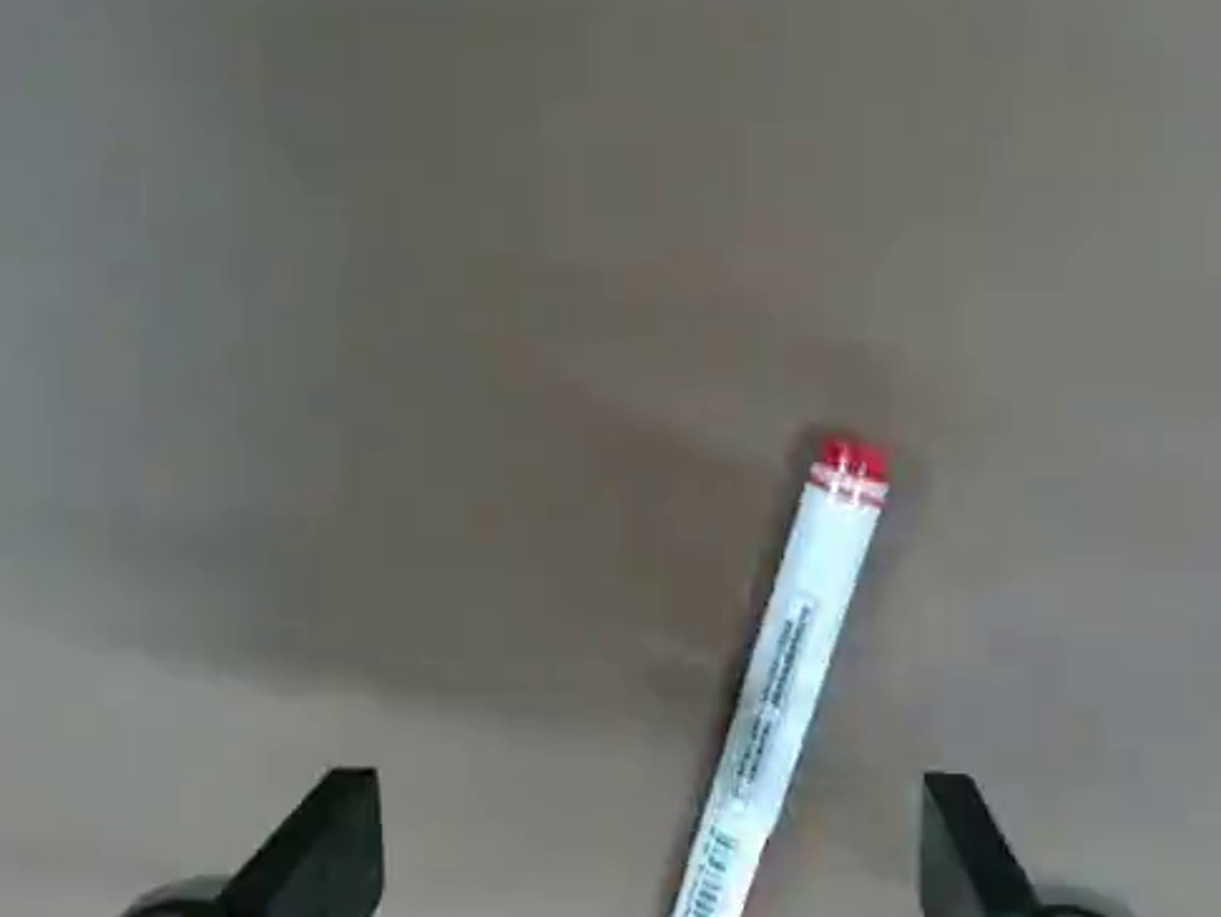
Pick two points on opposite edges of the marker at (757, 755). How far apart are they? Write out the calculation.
True size ≈ 1.2 cm
Opposite edges: (727, 746), (791, 766)
Size in pixels = sqrt((791 - 727)^2 + (766 - 746)^2) = 67 px
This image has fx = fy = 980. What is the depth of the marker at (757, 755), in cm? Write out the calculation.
Depth = focal length * true size / size in pixels = 980 * 1.2 / 67 = 17.6 cm
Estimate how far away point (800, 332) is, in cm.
18.1
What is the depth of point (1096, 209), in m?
0.182
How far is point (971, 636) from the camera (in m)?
0.194
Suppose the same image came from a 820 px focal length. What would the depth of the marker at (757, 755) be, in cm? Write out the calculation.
Depth = focal length * true size / size in pixels = 820 * 1.2 / 67 = 14.7 cm
